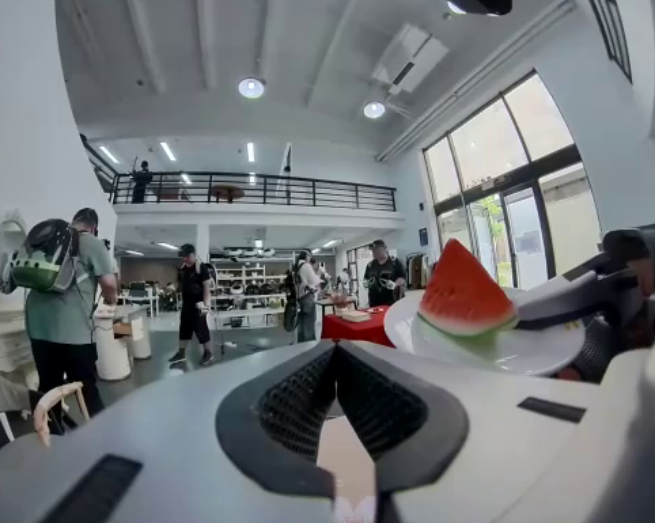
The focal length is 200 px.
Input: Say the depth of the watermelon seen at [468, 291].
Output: approx. 0.12 m
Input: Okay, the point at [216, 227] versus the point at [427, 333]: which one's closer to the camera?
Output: the point at [427, 333]
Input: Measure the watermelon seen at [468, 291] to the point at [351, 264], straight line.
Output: approx. 6.87 m
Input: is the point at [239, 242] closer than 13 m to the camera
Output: yes
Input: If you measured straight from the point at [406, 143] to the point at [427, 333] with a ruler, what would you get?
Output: approx. 6.12 m
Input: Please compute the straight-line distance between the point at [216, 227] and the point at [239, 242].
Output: approx. 1.20 m
